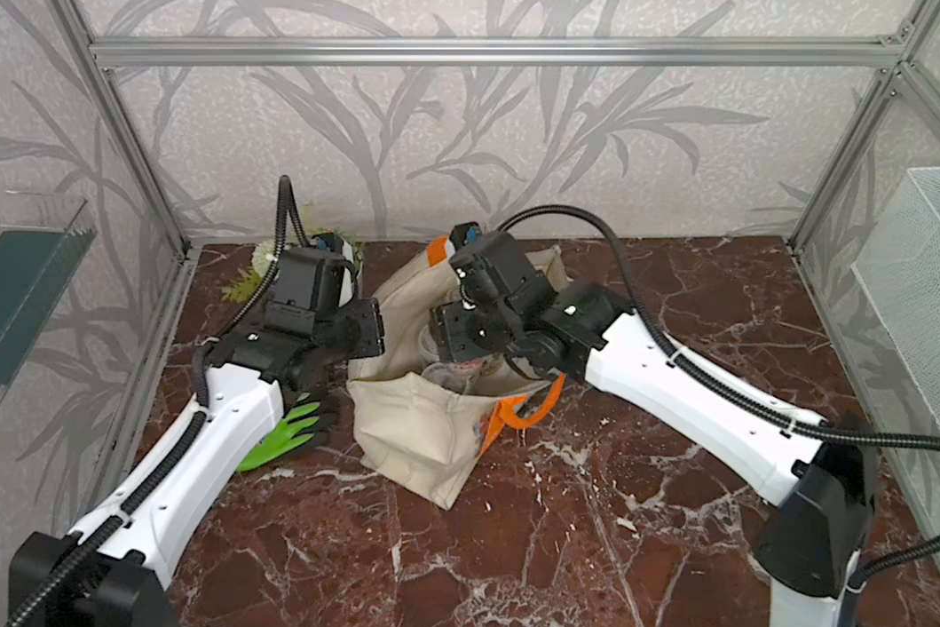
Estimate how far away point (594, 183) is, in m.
1.19
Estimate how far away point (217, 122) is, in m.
1.07
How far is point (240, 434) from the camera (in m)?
0.53
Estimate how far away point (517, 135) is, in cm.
109.8
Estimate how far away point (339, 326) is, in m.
0.70
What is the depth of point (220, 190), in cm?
118.7
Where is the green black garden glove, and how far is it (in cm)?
(287, 436), 96.1 cm
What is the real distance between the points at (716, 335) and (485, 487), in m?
0.48
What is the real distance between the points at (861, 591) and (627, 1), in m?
0.78
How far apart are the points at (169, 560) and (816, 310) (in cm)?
108.7
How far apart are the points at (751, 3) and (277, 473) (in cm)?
95.8
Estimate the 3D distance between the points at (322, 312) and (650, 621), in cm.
56.3
